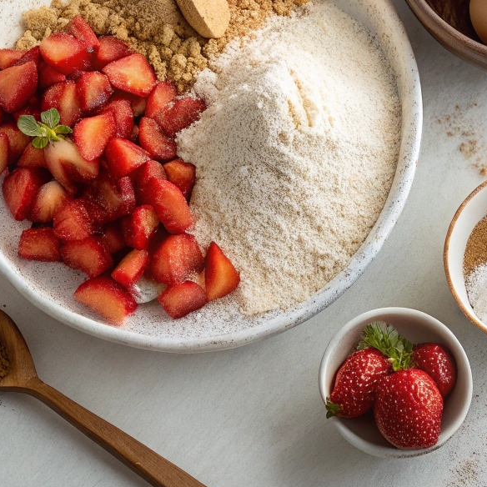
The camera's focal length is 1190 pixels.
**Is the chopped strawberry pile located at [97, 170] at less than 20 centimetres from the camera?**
No

